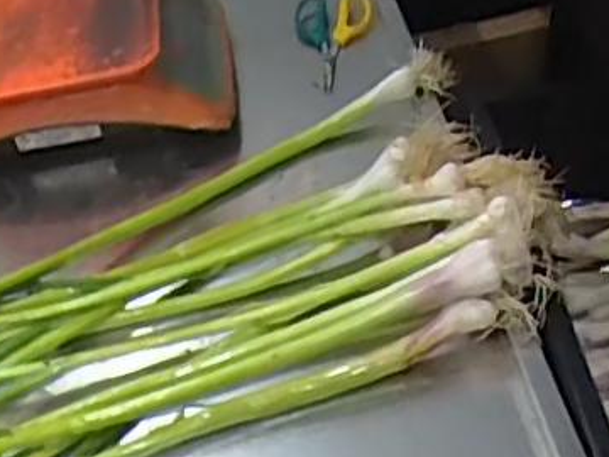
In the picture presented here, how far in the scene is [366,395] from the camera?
0.717 m

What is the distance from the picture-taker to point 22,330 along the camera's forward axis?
30.47 inches

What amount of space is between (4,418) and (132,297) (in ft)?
0.429

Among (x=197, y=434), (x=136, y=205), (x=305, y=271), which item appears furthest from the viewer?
(x=136, y=205)

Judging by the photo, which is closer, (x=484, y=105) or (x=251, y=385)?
(x=251, y=385)

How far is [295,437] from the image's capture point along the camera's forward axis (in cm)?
70.6

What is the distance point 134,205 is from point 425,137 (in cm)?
27.5

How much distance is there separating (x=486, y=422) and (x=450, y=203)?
6.64 inches

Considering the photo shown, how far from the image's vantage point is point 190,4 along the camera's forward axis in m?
0.985

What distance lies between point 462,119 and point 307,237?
0.169 m

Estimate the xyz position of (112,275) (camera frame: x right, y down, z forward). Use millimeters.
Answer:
(-154, 37, 799)

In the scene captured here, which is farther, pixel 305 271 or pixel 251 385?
pixel 305 271

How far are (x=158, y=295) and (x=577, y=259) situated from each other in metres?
0.381

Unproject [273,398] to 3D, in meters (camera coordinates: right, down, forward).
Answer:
(-0.022, 0.123, 0.713)

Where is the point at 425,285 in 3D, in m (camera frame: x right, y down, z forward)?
(0.087, 0.041, 0.700)

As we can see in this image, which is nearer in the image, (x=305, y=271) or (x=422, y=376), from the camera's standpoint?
(x=422, y=376)

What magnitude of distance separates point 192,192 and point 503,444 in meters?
0.334

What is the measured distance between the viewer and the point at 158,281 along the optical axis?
2.593ft

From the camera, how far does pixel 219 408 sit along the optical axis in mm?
711

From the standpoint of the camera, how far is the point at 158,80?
853 mm

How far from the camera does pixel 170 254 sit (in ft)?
2.638

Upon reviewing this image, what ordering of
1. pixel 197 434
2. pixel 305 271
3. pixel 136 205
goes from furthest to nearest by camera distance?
1. pixel 136 205
2. pixel 305 271
3. pixel 197 434

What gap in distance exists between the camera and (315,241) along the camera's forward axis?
0.787 m
